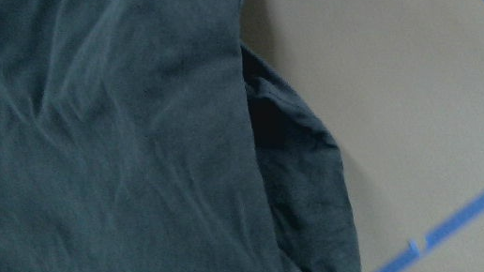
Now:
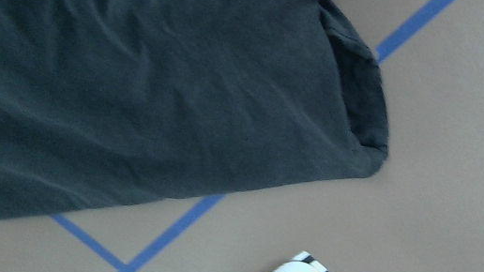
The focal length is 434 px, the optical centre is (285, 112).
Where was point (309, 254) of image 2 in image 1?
out of view
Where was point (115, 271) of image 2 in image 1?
out of view
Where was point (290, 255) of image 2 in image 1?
out of view
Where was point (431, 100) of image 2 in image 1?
out of view
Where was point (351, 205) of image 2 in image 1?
out of view
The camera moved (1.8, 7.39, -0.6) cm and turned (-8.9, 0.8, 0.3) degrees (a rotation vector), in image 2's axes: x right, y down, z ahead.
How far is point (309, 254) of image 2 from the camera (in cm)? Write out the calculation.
Same point in image 1: out of view, so can't triangulate
Depth ≈ 33.0 cm
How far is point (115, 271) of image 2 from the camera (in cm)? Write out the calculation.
Same point in image 1: out of view, so can't triangulate
Depth ≈ 35.8 cm
